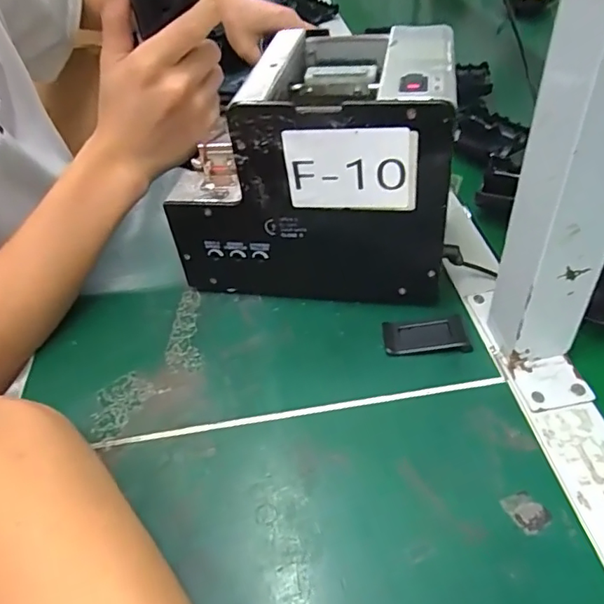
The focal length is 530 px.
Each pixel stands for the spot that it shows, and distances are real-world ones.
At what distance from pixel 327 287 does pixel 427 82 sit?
149 mm

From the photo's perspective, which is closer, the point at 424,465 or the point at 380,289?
the point at 424,465

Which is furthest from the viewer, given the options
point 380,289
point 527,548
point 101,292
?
point 101,292

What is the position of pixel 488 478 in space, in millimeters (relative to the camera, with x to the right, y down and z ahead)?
(98, 92, 278)

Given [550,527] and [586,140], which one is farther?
[550,527]

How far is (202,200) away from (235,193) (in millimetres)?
22

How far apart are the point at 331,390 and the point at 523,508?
12.1 cm

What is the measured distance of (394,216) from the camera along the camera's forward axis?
0.32m

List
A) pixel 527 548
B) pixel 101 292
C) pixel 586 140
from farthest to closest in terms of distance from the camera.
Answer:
pixel 101 292, pixel 527 548, pixel 586 140

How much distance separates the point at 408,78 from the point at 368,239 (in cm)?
9.8

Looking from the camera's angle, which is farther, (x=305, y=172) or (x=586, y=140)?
(x=305, y=172)

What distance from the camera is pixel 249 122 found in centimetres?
29.3

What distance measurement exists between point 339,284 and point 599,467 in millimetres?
187

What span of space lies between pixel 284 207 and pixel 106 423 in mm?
169

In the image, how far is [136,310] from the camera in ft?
1.29

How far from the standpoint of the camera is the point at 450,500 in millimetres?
272

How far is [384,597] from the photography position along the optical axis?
0.24m

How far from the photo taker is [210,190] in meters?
0.35

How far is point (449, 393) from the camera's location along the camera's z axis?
0.32 m

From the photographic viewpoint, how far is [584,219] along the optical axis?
0.25 m

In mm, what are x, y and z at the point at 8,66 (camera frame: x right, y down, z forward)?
(-294, -237, 535)

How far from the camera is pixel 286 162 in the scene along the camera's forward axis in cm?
30.6

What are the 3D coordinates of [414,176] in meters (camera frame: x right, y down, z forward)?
(0.064, -0.071, 0.299)
